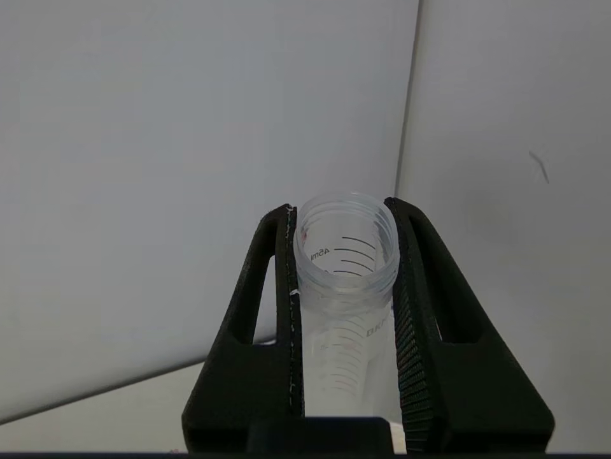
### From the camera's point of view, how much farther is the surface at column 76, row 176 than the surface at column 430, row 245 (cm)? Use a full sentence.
The offset in depth of the surface at column 76, row 176 relative to the surface at column 430, row 245 is 10.8 centimeters.

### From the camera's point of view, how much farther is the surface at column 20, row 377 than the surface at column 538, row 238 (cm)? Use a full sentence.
The offset in depth of the surface at column 20, row 377 relative to the surface at column 538, row 238 is 13.1 centimeters.

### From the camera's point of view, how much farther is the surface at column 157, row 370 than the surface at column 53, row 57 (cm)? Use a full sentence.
The offset in depth of the surface at column 157, row 370 relative to the surface at column 53, row 57 is 18.5 centimeters.

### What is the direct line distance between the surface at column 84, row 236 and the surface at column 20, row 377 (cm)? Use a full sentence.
The segment joining the surface at column 84, row 236 and the surface at column 20, row 377 has a length of 16.0 centimeters.

